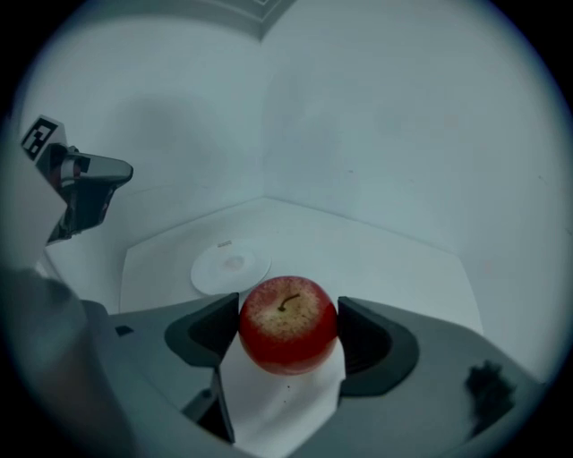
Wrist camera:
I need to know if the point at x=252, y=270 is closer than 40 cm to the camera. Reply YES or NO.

YES.

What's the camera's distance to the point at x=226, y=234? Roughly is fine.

The depth is 35 cm.

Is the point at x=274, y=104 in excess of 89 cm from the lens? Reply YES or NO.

NO.

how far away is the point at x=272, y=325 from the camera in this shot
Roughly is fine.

6 cm, roughly.

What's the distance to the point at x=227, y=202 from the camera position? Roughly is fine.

Somewhere near 54 cm.

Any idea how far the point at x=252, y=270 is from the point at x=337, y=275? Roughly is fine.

The distance is about 15 cm.

